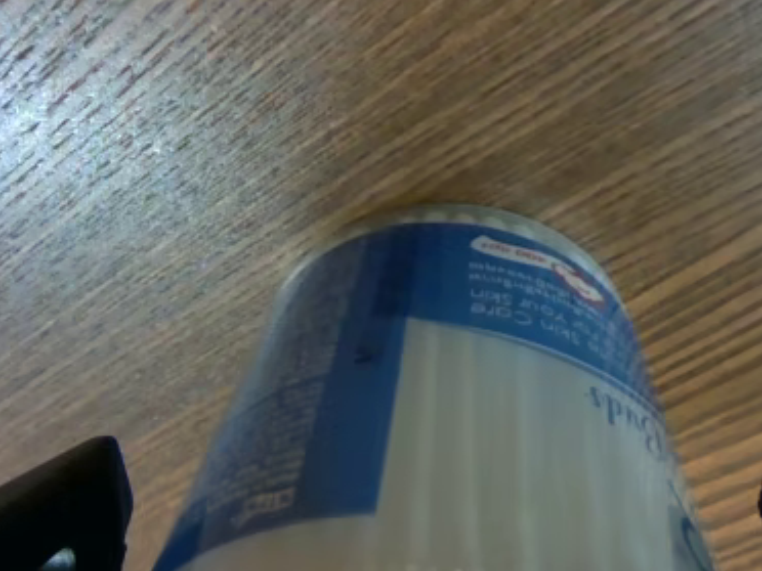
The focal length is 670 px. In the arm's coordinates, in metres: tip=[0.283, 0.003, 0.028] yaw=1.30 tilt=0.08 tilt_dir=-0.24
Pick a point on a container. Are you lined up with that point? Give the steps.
Container: pixel (443, 465)
Where the gripper would land: (463, 302)
Offset right in the image ≈ -0.002 m
Offset up in the image ≈ 0.021 m (measured in the arm's xy plane; from this camera angle, the point appears below the landing spot)
Image right, in the arm's axes = (cos(yaw), sin(yaw)) = (cos(1.30), sin(1.30)) = (0.267, 0.964)
Image up, in the arm's axes = (-sin(yaw), cos(yaw)) = (-0.964, 0.267)
Move = offset right · image right + offset up · image up = -0.002 · (0.267, 0.964) + 0.021 · (-0.964, 0.267) = (-0.021, 0.004) m
Target = tip + move = (0.283, 0.003) + (-0.021, 0.004) = (0.262, 0.007) m
Distance to move = √((-0.021)² + 0.004²) = 0.021 m
Lined up (within 0.02 m)? 0.021 ≥ 0.02, so no
